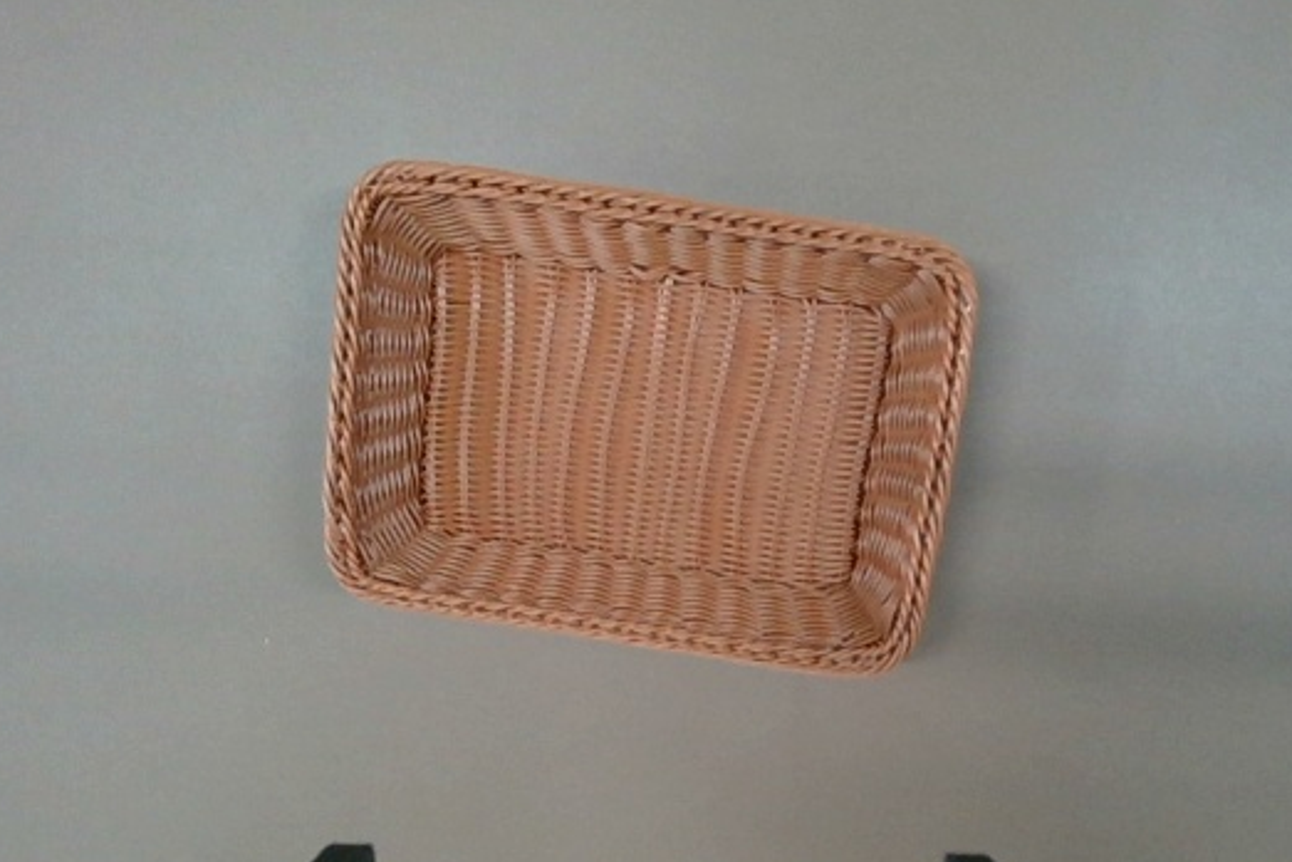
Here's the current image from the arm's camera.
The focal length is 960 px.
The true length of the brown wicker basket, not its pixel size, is 345 mm.
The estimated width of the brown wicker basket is 243 mm.
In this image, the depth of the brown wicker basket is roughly 587 mm.
